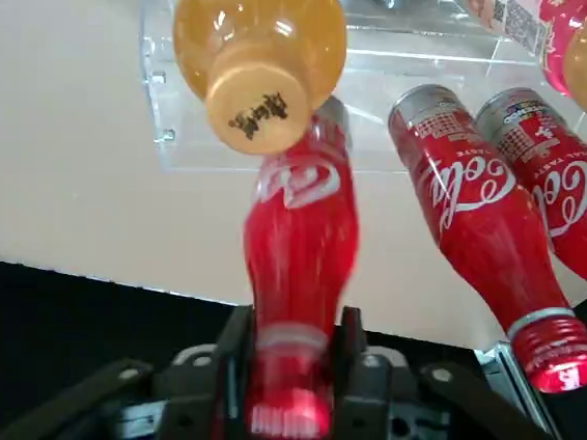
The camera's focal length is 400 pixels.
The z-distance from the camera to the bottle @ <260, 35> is 11.4 cm.
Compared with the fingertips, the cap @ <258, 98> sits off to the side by 0.8 cm left.
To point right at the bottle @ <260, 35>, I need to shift 0.8 cm left and 10.1 cm up.
